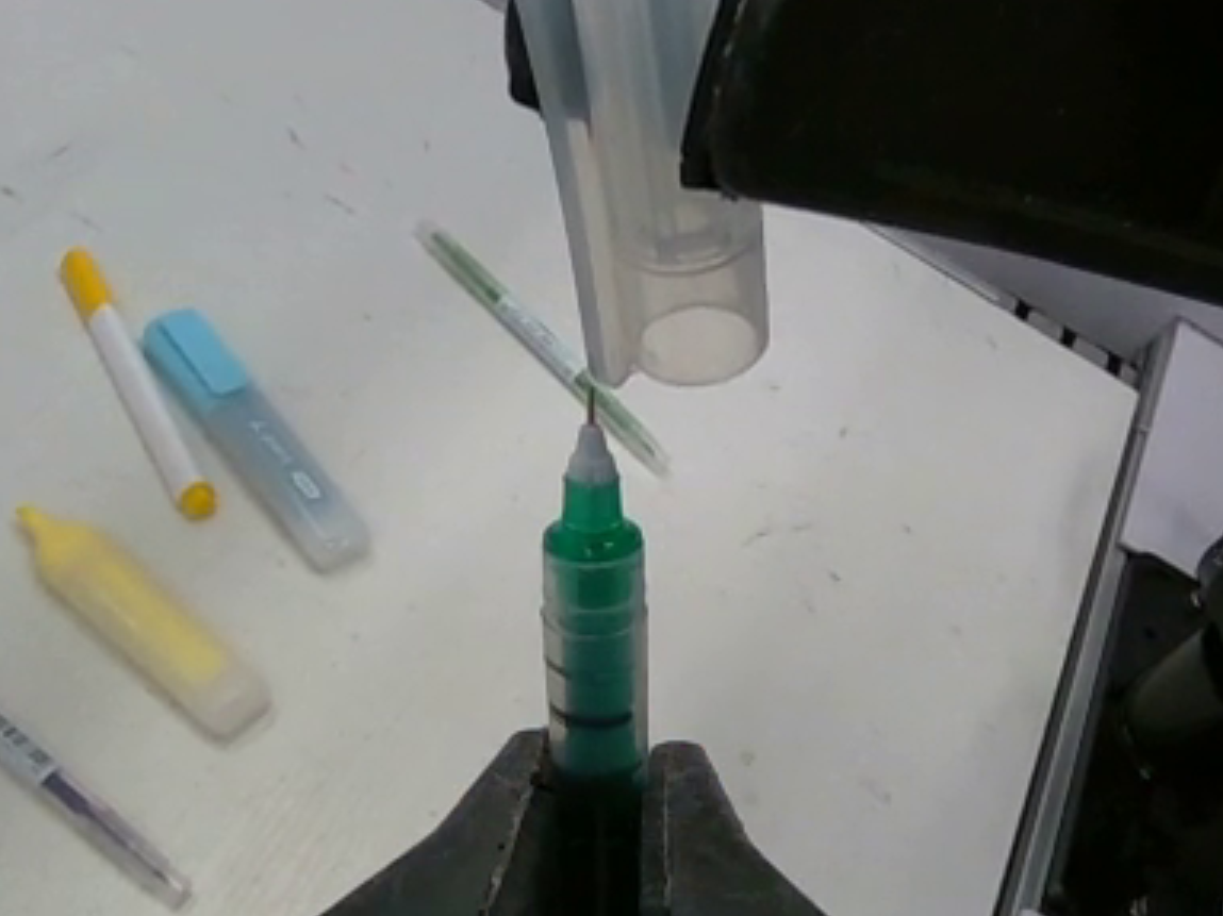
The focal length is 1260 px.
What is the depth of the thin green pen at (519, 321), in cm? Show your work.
Real size ≈ 15.8 cm
Edge pixels: (421, 223), (669, 471)
Apparent size = √((669 - 421)² + (471 - 223)²) = 351 px
Distance from the camera = focal length × real size / apparent size = 1260 × 15.8 / 351 = 56.7 cm
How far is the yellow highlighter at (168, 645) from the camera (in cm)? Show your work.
Real size ≈ 10.4 cm
Edge pixels: (21, 508), (250, 721)
Apparent size = √((250 - 21)² + (721 - 508)²) = 313 px
Distance from the camera = focal length × real size / apparent size = 1260 × 10.4 / 313 = 41.9 cm
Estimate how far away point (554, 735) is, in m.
0.124
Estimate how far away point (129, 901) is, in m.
0.362
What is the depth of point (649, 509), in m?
0.506
